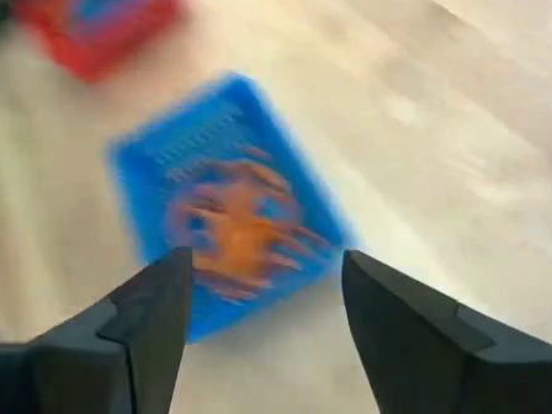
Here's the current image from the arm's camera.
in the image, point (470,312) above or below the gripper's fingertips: below
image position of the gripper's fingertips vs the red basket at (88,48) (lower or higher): lower
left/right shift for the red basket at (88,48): 14.9 cm left
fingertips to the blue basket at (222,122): 21.1 cm
